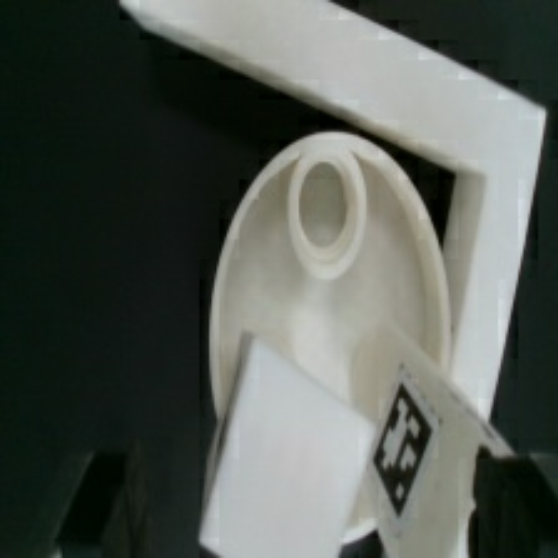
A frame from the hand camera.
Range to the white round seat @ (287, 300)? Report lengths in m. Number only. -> 0.190
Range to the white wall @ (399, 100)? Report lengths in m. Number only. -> 0.160
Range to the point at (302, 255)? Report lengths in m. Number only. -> 0.169
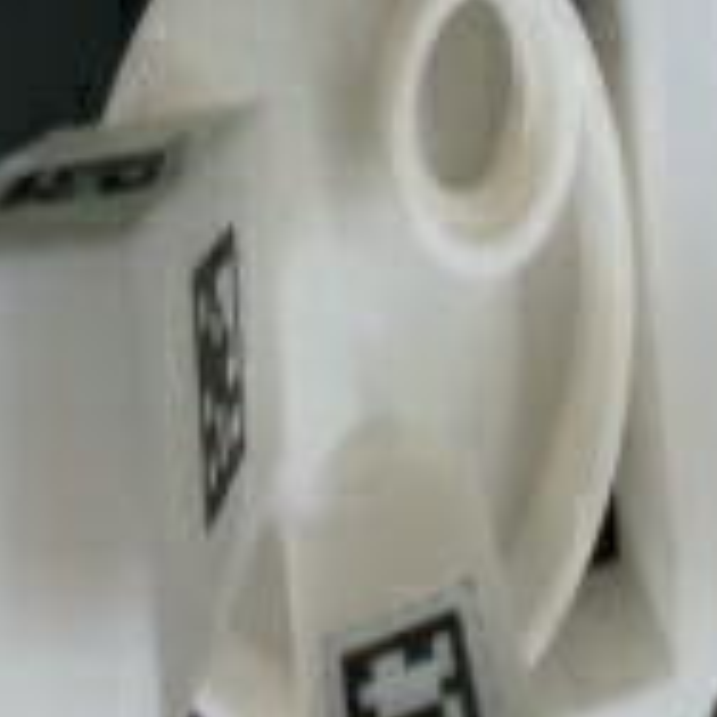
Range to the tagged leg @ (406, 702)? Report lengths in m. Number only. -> 0.143
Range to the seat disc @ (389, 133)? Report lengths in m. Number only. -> 0.164
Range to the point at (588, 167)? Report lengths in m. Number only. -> 0.170
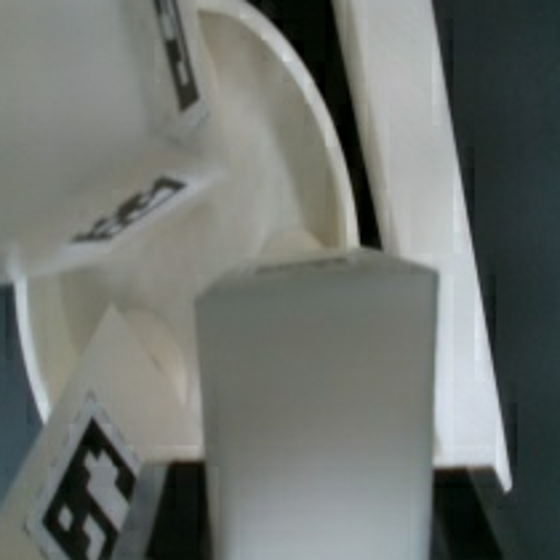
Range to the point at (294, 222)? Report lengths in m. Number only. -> 0.146
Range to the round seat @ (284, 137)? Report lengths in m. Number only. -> 0.140
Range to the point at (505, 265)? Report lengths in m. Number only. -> 0.160
